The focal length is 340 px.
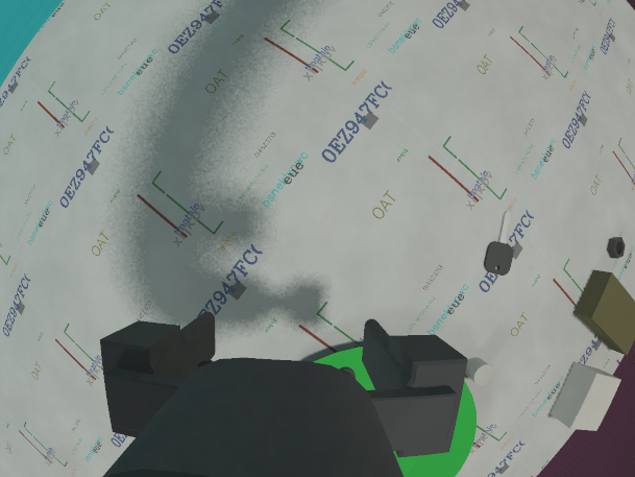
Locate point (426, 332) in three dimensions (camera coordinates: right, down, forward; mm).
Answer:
(85, 72, 250)

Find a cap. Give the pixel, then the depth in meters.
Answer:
(479, 371), 0.234 meters

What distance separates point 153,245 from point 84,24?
0.770 ft

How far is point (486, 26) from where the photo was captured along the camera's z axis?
24.6 centimetres

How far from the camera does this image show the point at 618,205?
0.26 metres

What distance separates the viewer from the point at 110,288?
0.24 metres

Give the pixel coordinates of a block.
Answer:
(585, 398)

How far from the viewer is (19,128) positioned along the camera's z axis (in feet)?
0.75

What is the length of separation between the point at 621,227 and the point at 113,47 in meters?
0.52

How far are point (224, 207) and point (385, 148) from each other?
126 mm

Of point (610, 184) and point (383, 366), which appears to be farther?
point (610, 184)

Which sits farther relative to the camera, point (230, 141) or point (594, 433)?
point (594, 433)

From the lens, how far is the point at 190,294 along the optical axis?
0.792 feet

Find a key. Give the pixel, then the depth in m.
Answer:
(499, 252), 0.248 m

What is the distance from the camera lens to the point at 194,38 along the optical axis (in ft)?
0.77

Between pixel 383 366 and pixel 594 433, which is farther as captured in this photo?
pixel 594 433

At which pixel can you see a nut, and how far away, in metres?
(615, 247), 0.246 metres

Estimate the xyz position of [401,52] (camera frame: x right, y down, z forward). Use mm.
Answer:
(70, -150, 243)

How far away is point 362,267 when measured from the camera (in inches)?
9.69

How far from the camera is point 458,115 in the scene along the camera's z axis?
0.809 ft

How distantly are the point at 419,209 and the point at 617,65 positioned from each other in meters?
0.33
